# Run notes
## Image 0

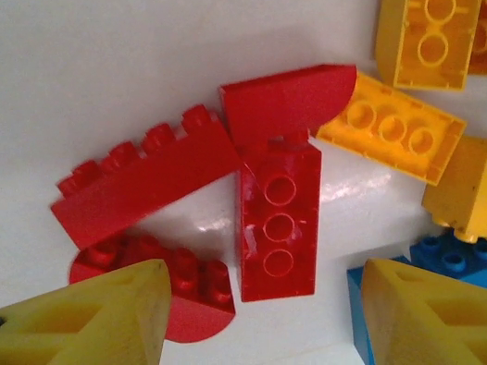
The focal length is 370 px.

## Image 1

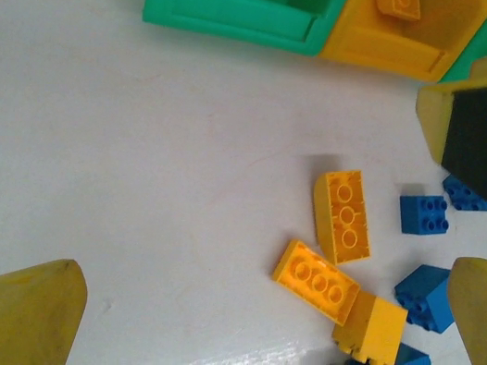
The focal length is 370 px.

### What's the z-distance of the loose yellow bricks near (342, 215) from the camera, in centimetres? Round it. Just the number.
27

